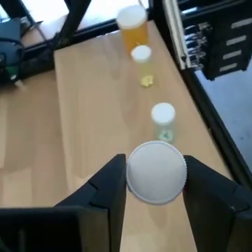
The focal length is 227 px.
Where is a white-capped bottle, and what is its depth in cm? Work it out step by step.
Position in the image: (156, 171)
Edge pixels: (156, 141), (156, 204)
Size in the image = 204 - 141 = 63 px
Physical size: about 2.7 cm
Distance = focal length * physical size / size in the image = 227 * 2.7 / 63 = 9.7 cm
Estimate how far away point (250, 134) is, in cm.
120.1
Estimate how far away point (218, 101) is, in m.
1.326
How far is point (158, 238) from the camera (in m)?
0.247
